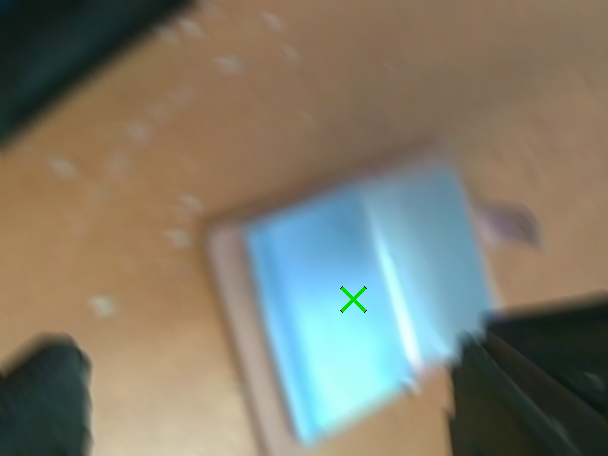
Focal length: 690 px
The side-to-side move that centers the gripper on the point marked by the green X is 4 centimetres right.
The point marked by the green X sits 31 centimetres from the camera.
